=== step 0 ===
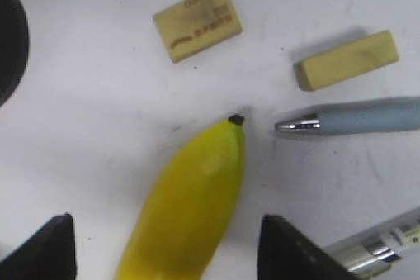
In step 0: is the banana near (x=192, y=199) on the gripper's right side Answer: yes
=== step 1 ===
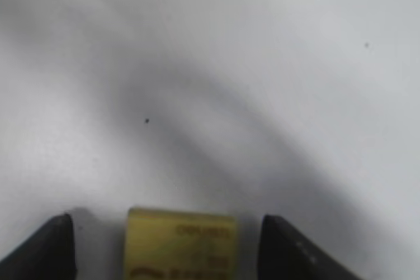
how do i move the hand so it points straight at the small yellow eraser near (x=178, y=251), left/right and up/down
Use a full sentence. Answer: To aim the arm at the small yellow eraser near (x=178, y=251), jog it 4 mm right and 3 mm up.
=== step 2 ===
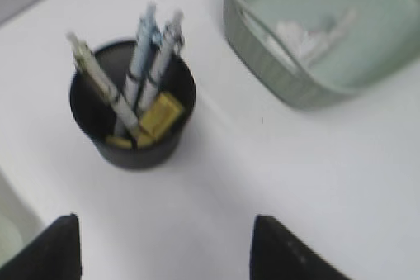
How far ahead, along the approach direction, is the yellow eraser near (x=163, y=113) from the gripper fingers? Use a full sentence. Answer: Only counting the approach direction, the yellow eraser near (x=163, y=113) is forward of the fingertip plane by 181 mm.
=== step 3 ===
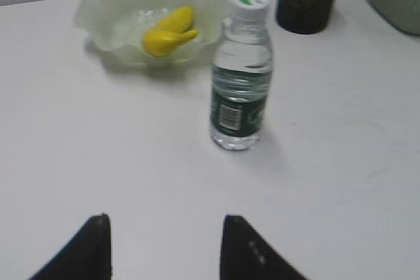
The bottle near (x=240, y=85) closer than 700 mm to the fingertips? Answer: yes
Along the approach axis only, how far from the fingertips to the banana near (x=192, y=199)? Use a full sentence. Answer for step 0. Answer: Along where the gripper points, the separation between its tips and the banana near (x=192, y=199) is 42 mm.
